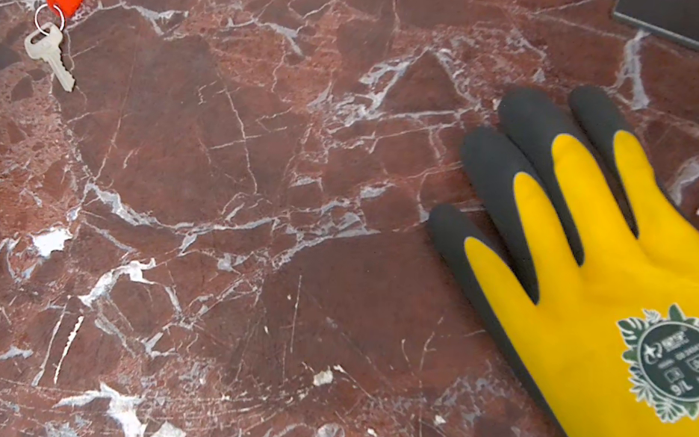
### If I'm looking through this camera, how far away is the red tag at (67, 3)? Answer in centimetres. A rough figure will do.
The camera sees the red tag at (67, 3) at a depth of 29 centimetres.

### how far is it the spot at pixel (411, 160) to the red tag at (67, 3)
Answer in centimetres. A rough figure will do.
The Euclidean distance from the spot at pixel (411, 160) to the red tag at (67, 3) measures 23 centimetres.

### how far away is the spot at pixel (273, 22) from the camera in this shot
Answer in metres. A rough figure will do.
Looking through the camera, the spot at pixel (273, 22) is about 0.31 metres away.

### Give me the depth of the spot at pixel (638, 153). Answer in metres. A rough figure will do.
The z-distance from the camera to the spot at pixel (638, 153) is 0.25 metres.

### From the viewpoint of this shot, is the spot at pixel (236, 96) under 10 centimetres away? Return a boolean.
False

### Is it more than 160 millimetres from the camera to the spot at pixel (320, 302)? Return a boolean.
True

